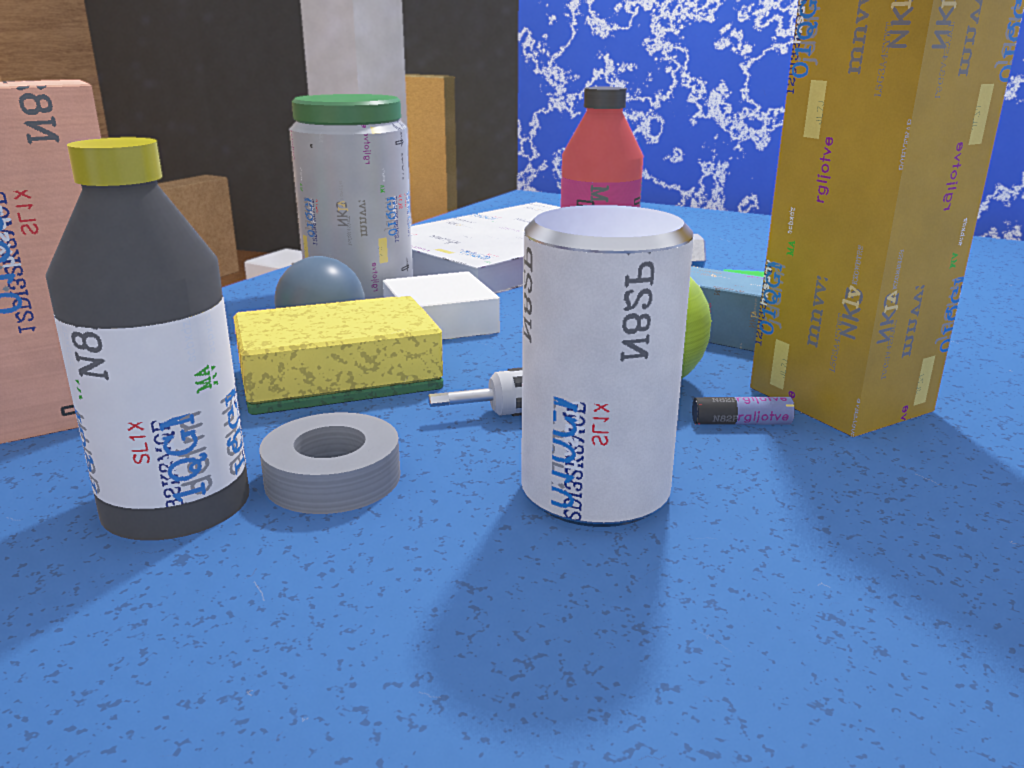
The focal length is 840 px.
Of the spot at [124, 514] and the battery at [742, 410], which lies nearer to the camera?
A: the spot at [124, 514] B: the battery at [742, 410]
A
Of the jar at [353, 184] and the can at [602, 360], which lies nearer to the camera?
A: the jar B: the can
B
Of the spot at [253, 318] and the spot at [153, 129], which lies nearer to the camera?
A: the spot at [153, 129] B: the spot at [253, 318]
B
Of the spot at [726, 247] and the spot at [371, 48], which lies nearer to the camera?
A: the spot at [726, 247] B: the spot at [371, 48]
A
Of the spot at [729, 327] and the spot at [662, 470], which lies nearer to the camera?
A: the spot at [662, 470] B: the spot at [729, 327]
A
